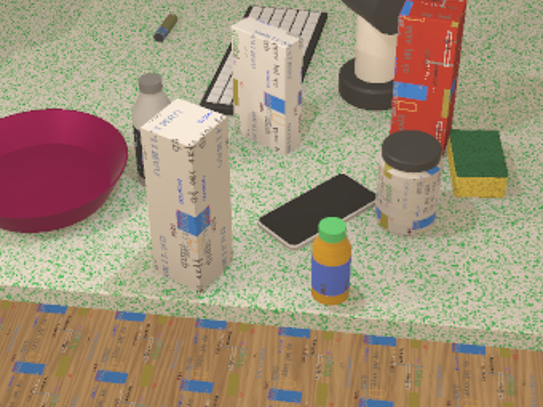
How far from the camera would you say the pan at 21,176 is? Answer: 4.7 ft
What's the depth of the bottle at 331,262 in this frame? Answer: 4.0 ft
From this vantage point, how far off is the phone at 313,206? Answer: 4.5 ft
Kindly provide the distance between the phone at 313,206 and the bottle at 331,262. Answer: 0.6 ft
